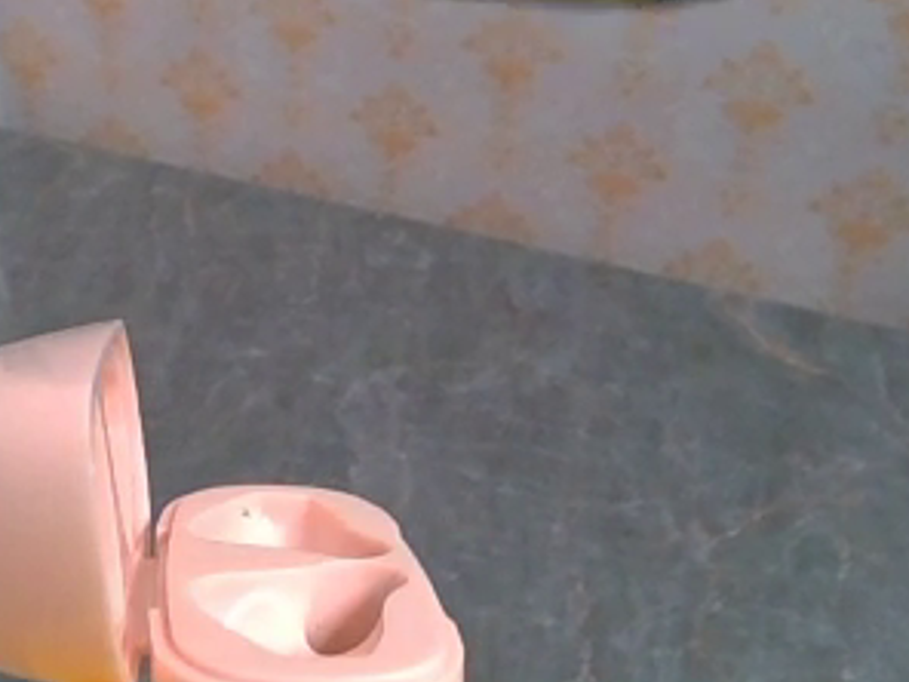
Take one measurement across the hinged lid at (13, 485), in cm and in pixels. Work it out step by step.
Real size ≈ 2.2 cm
Opposite edges: (13, 345), (13, 674)
Apparent size = 674 − 345 = 329 px
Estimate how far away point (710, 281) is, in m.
0.739
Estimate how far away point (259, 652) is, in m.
0.071
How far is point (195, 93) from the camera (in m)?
0.827
